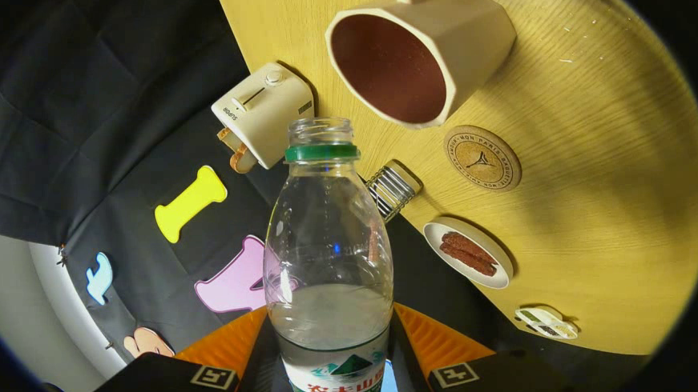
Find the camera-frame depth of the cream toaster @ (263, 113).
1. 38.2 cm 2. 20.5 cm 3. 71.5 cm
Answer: 1.
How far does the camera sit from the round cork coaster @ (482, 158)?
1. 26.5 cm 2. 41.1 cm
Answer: 1.
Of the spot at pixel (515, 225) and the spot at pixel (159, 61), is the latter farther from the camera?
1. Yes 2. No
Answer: 1.
